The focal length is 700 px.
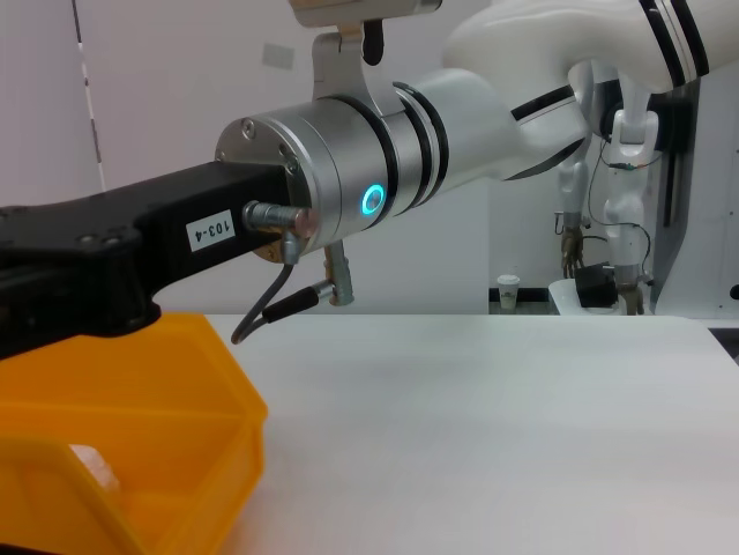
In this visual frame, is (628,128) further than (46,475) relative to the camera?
Yes

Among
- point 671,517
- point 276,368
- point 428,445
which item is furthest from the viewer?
point 276,368

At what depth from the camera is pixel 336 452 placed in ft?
1.589

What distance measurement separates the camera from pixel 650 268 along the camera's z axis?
1936 millimetres

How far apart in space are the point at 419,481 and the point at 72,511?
0.220 metres

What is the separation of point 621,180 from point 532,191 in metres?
0.710

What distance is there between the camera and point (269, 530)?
410 millimetres

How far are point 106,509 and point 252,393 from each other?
0.447 feet

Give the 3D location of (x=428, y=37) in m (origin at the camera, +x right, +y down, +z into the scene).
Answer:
(0.063, -0.228, 0.664)

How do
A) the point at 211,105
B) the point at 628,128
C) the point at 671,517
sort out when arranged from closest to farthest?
1. the point at 671,517
2. the point at 211,105
3. the point at 628,128

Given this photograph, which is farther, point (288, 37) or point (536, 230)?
point (536, 230)

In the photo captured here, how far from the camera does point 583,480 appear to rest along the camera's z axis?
0.440 meters

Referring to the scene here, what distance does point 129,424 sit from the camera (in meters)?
0.431

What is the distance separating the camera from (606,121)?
6.108 feet

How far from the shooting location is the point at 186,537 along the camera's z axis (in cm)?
32.2

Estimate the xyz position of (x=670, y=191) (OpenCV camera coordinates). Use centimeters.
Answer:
(81.1, -23.3, 186.7)

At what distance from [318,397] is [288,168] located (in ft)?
1.044

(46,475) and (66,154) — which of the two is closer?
(46,475)

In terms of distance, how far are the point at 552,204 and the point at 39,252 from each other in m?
2.363

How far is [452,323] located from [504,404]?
6.58 inches

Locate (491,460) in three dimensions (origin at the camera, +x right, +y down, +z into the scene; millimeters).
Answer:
(85, 119, 465)

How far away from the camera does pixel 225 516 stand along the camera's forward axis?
0.371 metres

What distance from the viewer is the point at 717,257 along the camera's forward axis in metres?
1.905
